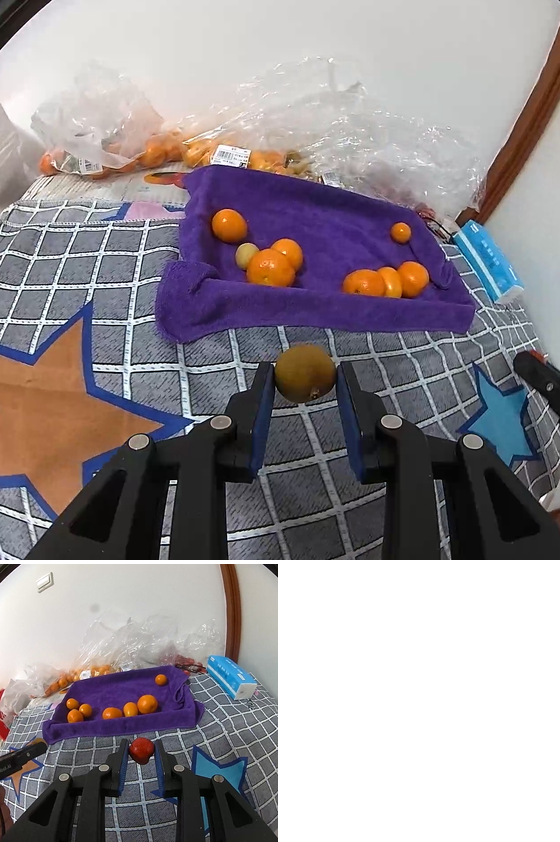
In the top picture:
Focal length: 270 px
Please estimate how far the checked blanket near (86,267) lies from the purple towel near (309,312). (Unit: mm)
Best guess: 206 millimeters.
Give the depth of the brownish-green fruit near (305,373) relative to the camera. (Unit: mm)
107 millimeters, roughly.
Depth order question: does the point at (213,109) come after the checked blanket near (86,267) going away from the camera?
yes
Range to the purple towel near (309,312)? (Unit: mm)
It's roughly 221 millimeters from the lens.
